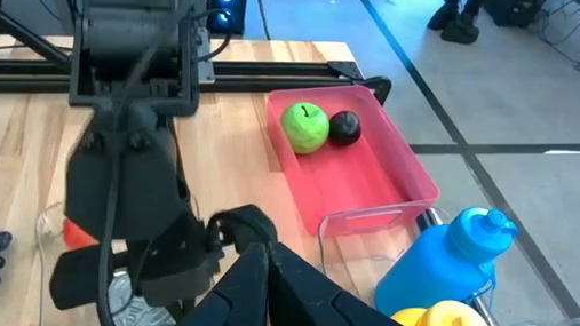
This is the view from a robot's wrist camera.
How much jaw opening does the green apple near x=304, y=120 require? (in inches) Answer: 2.8 inches.
